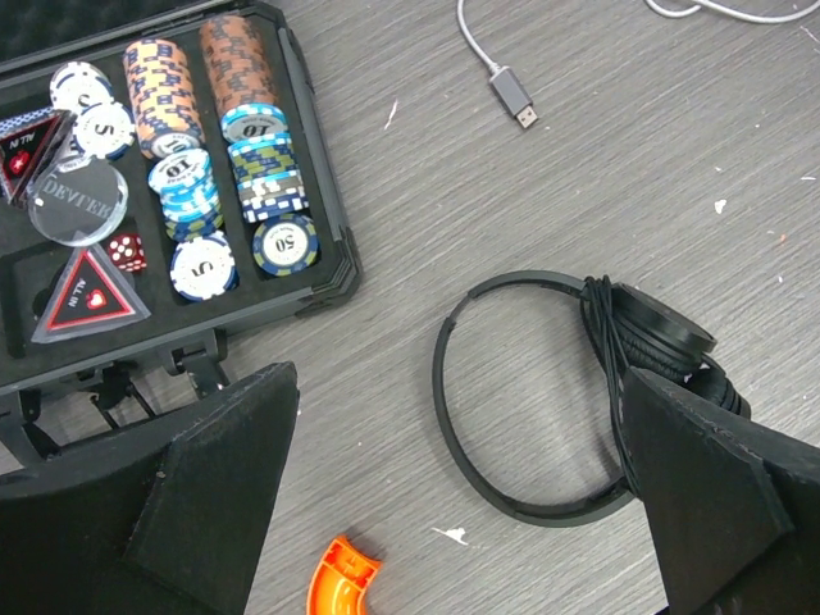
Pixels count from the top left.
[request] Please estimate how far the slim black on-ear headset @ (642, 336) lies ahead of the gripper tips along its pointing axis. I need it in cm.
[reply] roughly 10.2 centimetres
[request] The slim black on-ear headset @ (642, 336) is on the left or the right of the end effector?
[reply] right
